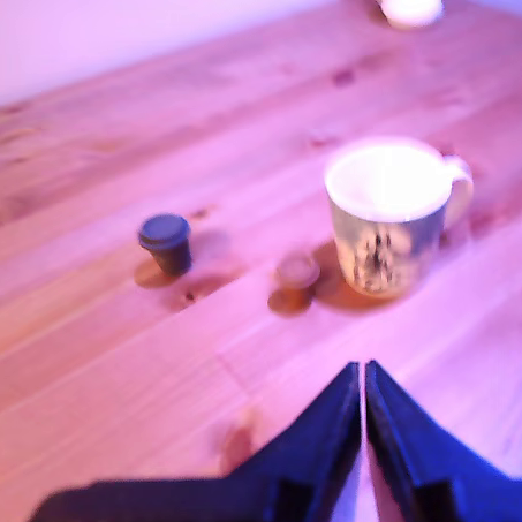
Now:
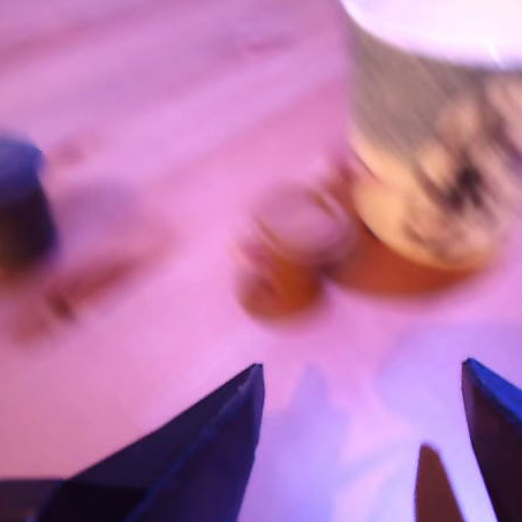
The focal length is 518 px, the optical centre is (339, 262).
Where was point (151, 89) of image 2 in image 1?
[248, 171]
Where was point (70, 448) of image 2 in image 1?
[189, 355]
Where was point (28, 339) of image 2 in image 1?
[175, 308]
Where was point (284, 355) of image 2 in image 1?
[283, 330]
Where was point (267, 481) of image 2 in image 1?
[263, 378]
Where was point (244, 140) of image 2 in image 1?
[293, 210]
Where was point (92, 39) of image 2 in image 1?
[220, 129]
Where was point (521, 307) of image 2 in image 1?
[404, 322]
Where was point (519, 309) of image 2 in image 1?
[402, 323]
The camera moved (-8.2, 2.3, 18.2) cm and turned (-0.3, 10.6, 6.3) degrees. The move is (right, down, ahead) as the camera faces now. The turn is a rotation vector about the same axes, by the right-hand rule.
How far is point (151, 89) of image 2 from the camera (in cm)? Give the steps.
Same point in image 1: (248, 171)
Lens distortion: small
Corrected for the turn = (248, 171) rotated by (0.3, -10.6, -6.3) degrees = (134, 180)
Disparity in y = 180 - 89 = 91 px
Pixels from centre = 180 - 262 = -82 px
Depth = (focal length * move down - pixels from centre * move ahead) / disparity = (518 * 2.3 - (-82) * 18.2) / 91 = (1191.4 - (-1492.4)) / 91 = 2683.8 / 91 = 29.5 cm
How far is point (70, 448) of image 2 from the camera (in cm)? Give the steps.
Same point in image 1: (189, 355)
Lens distortion: small
Corrected for the turn = (189, 355) rotated by (0.3, -10.6, -6.3) degrees = (91, 381)
Disparity in y = 381 - 448 = -67 px
Pixels from centre = 381 - 262 = 119 px
Depth = (focal length * move down - pixels from centre * move ahead) / disparity = (518 * 2.3 - 119 * 18.2) / (-67) = (1191.4 - 2165.8) / (-67) = -974.4 / (-67) = 14.5 cm
